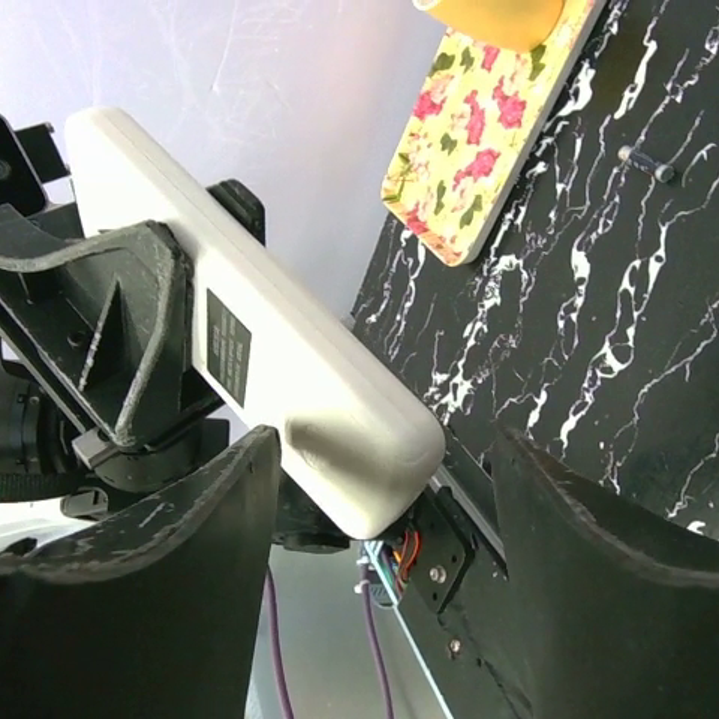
remaining stroke from the gripper tips to the remote located at column 262, row 352	0.5 inches
forward end effector travel left to the dark battery located at column 652, row 167	9.7 inches
L/R offset from the fingertips to the remote located at column 262, row 352	Left 1.2 inches
